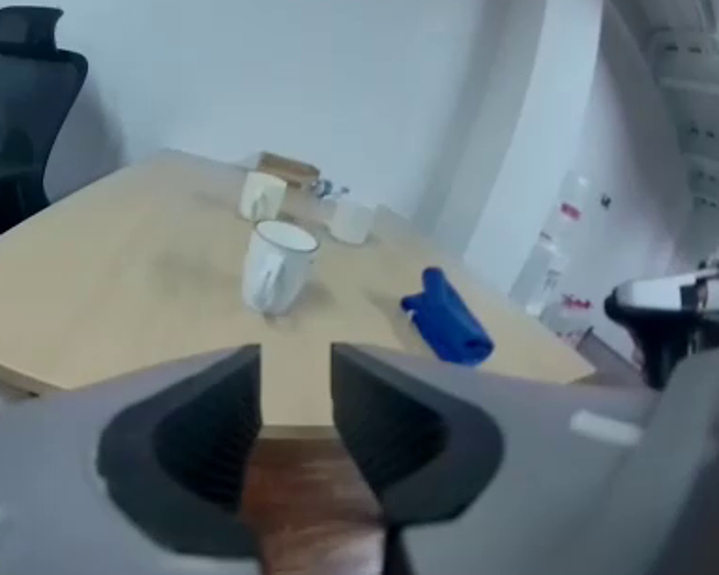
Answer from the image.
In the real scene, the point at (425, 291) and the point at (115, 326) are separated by 0.402m, point to point.
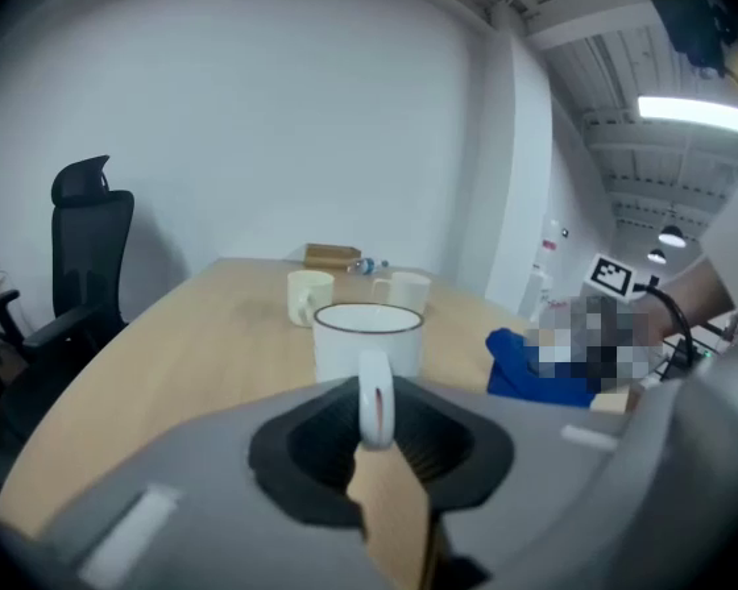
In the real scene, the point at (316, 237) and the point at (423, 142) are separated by 0.717m, point to point.
